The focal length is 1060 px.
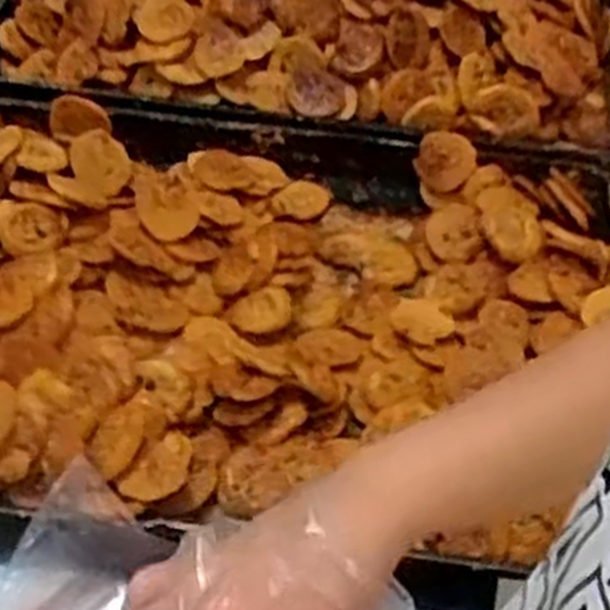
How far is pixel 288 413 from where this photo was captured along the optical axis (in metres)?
0.742

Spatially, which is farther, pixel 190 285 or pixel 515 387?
pixel 190 285

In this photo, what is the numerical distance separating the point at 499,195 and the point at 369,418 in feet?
0.862

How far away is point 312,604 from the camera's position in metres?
0.452

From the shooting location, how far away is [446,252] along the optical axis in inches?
33.51

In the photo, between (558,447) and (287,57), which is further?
(287,57)

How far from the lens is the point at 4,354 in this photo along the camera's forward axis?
729 mm

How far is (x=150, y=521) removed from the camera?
669 millimetres

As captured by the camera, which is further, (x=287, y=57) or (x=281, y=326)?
(x=287, y=57)

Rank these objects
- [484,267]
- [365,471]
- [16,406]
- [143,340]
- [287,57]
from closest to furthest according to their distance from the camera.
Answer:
[365,471] < [16,406] < [143,340] < [484,267] < [287,57]

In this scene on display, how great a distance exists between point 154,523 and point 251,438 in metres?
0.096

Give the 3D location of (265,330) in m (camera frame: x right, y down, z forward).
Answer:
(-0.030, 0.020, 0.807)

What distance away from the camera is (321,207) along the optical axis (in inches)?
36.11

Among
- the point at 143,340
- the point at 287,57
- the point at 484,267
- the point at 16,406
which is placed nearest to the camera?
the point at 16,406

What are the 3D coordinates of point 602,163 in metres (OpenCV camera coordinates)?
(0.261, -0.123, 0.939)

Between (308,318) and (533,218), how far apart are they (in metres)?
0.206

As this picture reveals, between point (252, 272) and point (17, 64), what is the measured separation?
367 millimetres

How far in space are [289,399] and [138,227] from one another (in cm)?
20.4

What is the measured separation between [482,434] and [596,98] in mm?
634

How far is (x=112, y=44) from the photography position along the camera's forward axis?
972 millimetres

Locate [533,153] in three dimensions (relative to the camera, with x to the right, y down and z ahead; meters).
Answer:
(0.199, -0.132, 0.933)

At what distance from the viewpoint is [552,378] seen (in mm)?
495

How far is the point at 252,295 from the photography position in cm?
81.1
